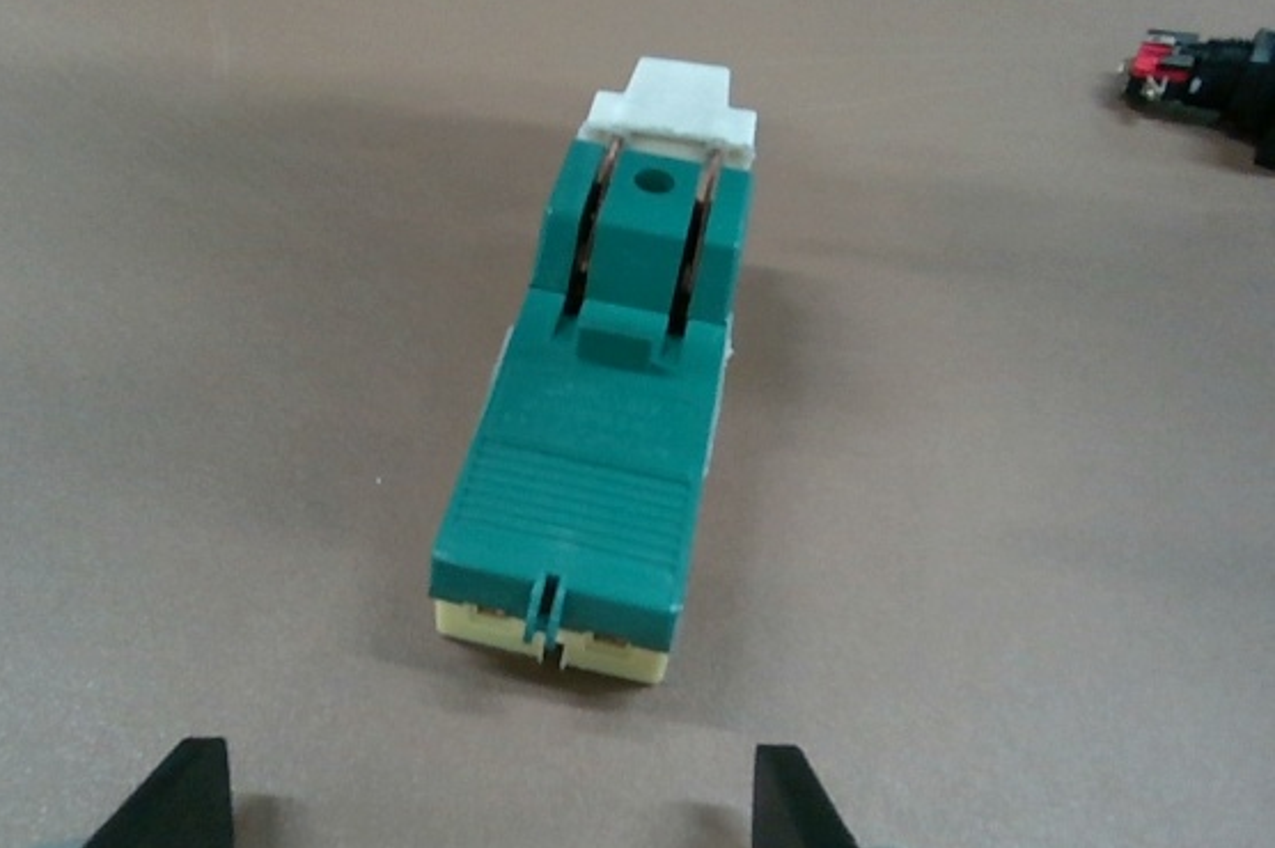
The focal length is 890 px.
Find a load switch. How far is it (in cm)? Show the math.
Position in the image: (601, 450)
Edge pixels: (504, 340), (720, 383)
Size in the image = √((720 − 504)² + (383 − 340)²) = 220 px
Real size ≈ 4.4 cm
Distance = focal length × real size ÷ size in the image = 890 × 4.4 ÷ 220 = 17.8 cm
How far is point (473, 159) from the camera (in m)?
0.27
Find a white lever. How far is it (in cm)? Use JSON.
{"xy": [670, 113], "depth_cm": 20.0}
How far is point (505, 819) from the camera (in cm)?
15.2
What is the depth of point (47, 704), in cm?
16.0
